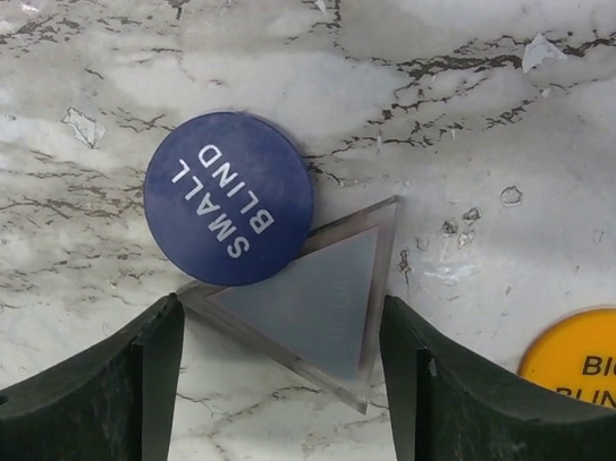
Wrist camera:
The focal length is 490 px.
How far should you strafe to line up with the yellow BIG BLIND button at (x=606, y=358)?
A. 3.9 inches right
B. 3.9 inches left
Answer: A
Where does the blue SMALL BLIND button at (x=228, y=190) sit laterally compared with the fingertips in inches?
Answer: 0.6 inches left
Measured only along the gripper's pointing direction, how far away from the fingertips is the blue SMALL BLIND button at (x=228, y=190)?
A. 1.4 inches
B. 0.6 inches
Answer: B
